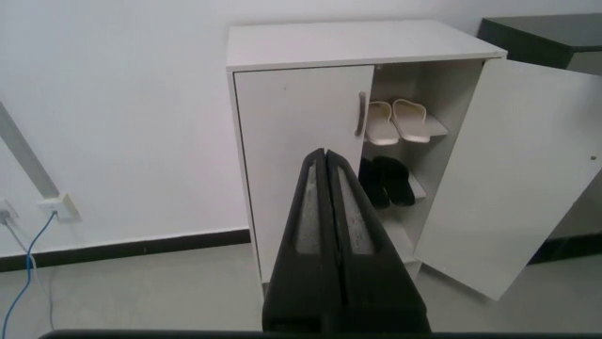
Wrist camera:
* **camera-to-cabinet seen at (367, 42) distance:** 66.5 cm
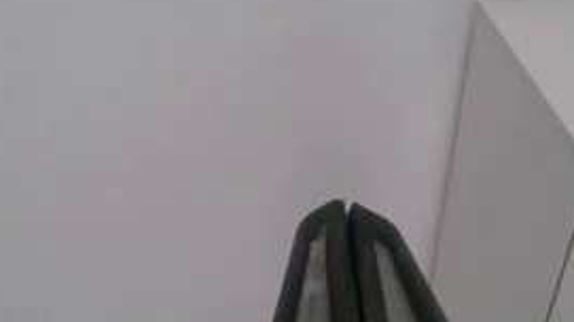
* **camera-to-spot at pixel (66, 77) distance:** 75.2 cm
